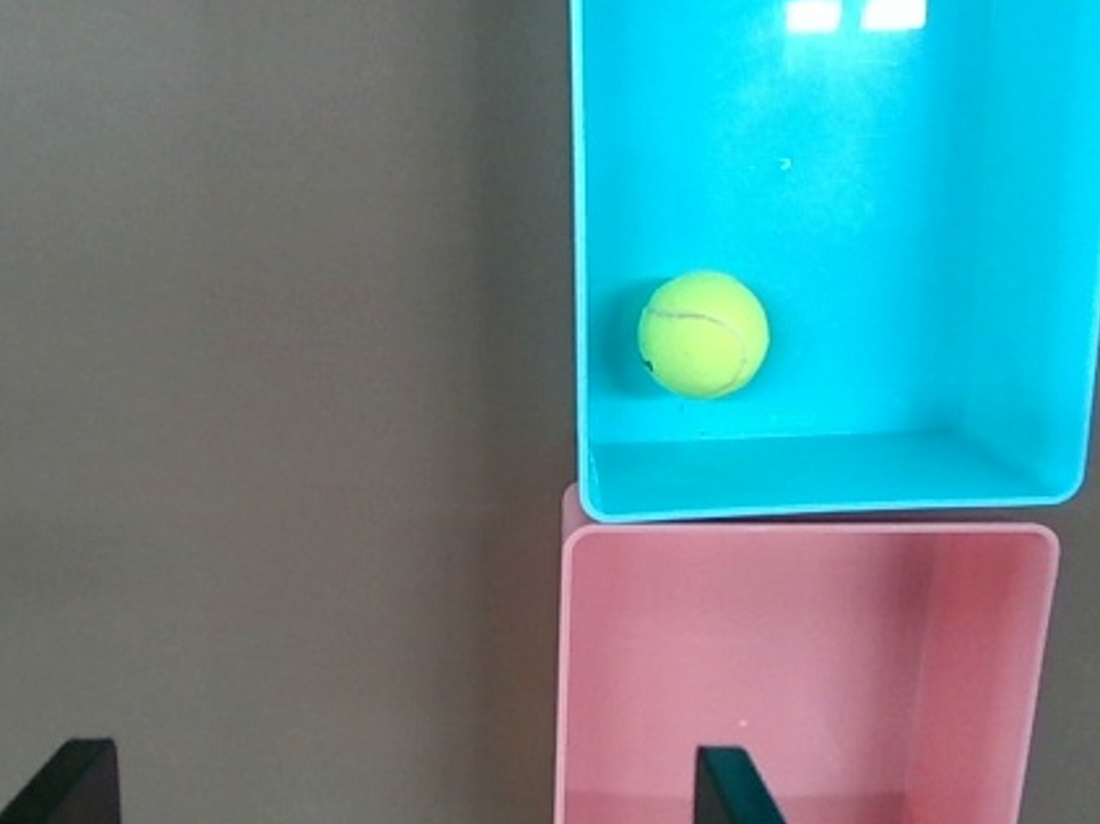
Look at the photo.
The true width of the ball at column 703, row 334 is 6.6 cm.
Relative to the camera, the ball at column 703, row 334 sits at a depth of 49.6 cm.
